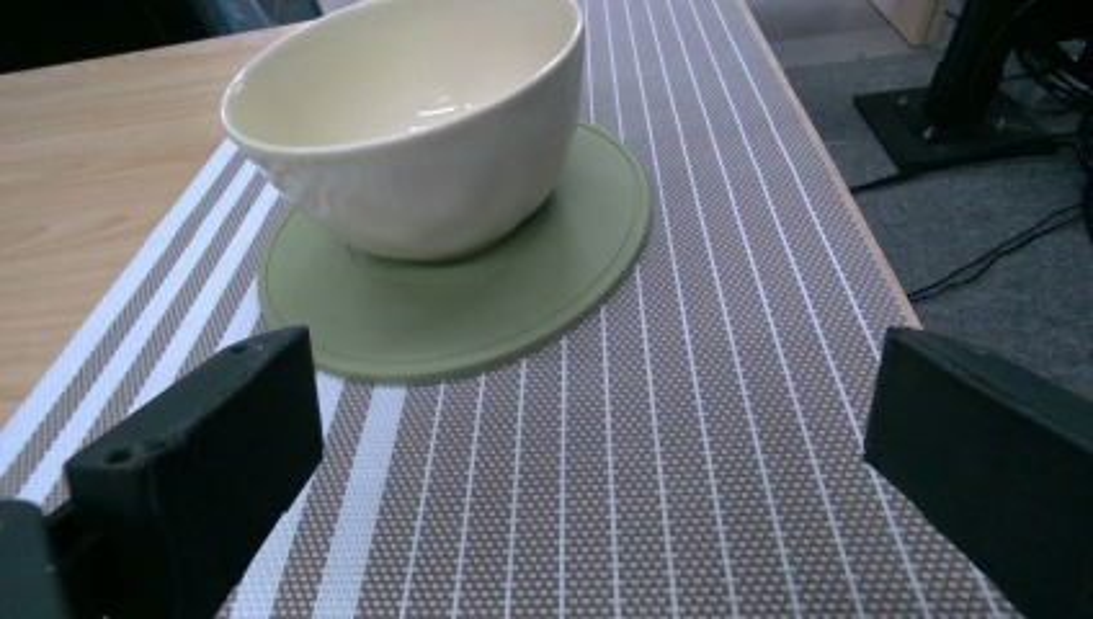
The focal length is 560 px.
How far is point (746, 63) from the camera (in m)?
0.28
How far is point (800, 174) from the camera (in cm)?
21.8
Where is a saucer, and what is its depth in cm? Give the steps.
Position in the image: (416, 323)
Edges: (269, 325), (647, 213)
Size in the image = sqrt((647 - 269)^2 + (325 - 213)^2) = 394 px
Physical size: about 14.5 cm
Distance from the camera = focal length * physical size / size in the image = 560 * 14.5 / 394 = 20.6 cm
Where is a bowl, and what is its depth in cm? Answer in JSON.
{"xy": [400, 112], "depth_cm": 24.6}
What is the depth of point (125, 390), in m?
0.20
